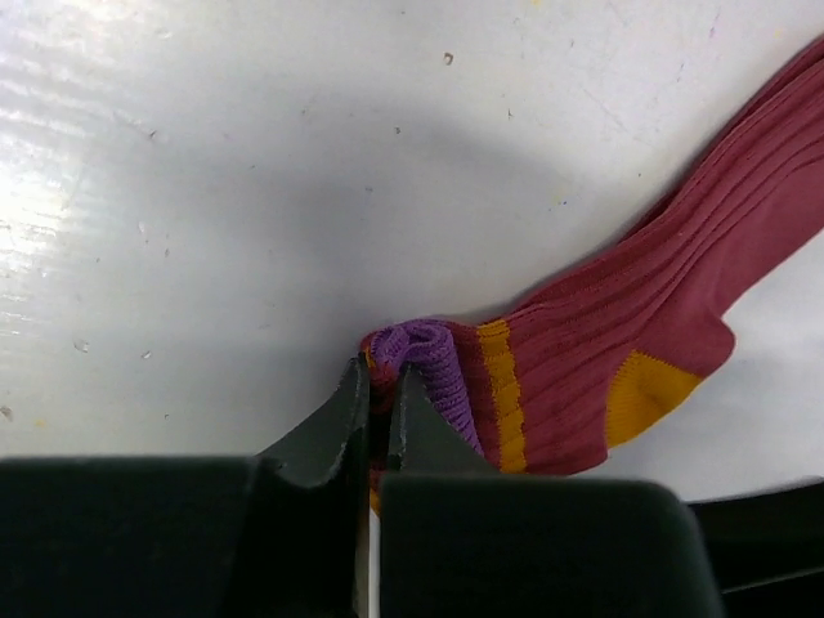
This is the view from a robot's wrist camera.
| the sock at x=559, y=380 sideways correction | right: 2.4 inches |
| the sock at x=559, y=380 forward separation from fingertips along the gripper's axis | 0.7 inches |
